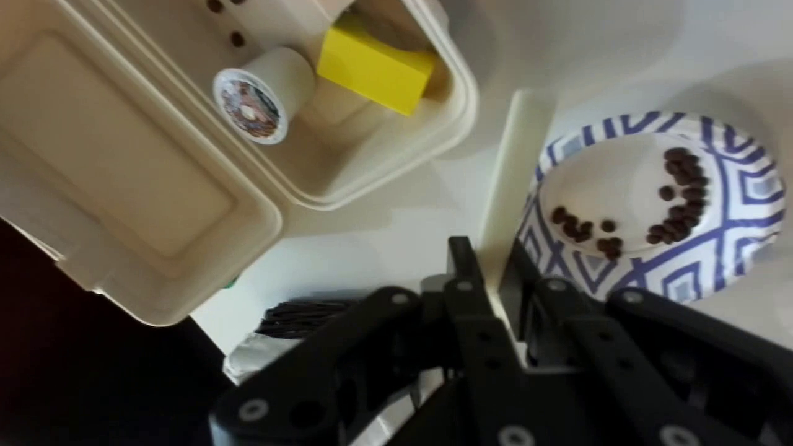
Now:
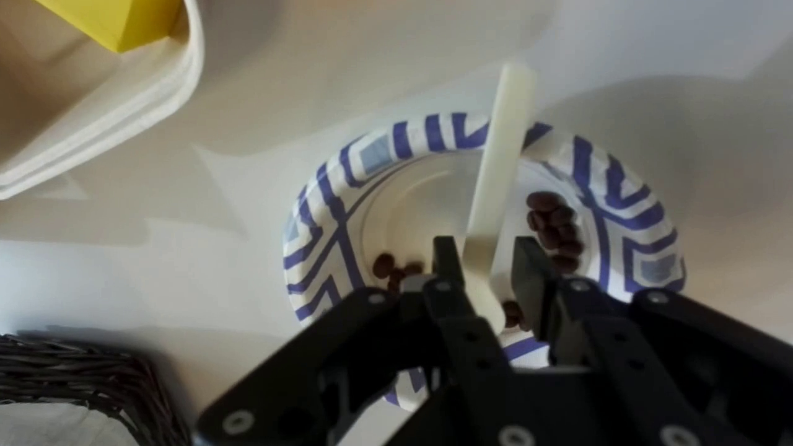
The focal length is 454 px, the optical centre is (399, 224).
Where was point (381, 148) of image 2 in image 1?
[575, 143]
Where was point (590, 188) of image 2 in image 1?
[712, 144]
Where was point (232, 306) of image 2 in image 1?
hidden
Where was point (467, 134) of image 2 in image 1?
[631, 126]
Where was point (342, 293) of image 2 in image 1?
[537, 236]
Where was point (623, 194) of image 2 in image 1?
[736, 144]
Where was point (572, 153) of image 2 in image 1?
[700, 126]
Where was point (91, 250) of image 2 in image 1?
[349, 236]
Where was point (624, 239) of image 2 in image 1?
[739, 171]
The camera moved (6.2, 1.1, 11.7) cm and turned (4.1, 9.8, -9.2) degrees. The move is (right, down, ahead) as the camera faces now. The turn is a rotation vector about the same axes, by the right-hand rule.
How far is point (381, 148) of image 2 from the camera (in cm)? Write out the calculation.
In image 1: (575, 143)
Lens distortion: small
Corrected for the turn = (575, 143) rotated by (-4.1, -9.8, 9.2) degrees = (497, 201)
Disparity in x = 497 - 381 = 116 px
Pixels from centre = 497 - 399 = 98 px
Depth = (focal length * move right - pixels from centre * move ahead) / disparity = (454 * 6.2 - 98 * 11.7) / 116 = (2814.8 - 1146.6) / 116 = 1668.2 / 116 = 14.4 cm
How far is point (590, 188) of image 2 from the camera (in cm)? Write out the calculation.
In image 1: (712, 144)
Lens distortion: small
Corrected for the turn = (712, 144) rotated by (-4.1, -9.8, 9.2) degrees = (613, 223)
Disparity in y = 223 - 188 = 35 px
Pixels from centre = 223 - 224 = -1 px
Depth = (focal length * move down - pixels from centre * move ahead) / disparity = (454 * 1.1 - (-1) * 11.7) / 35 = (499.4 - (-11.7)) / 35 = 511.1 / 35 = 14.6 cm
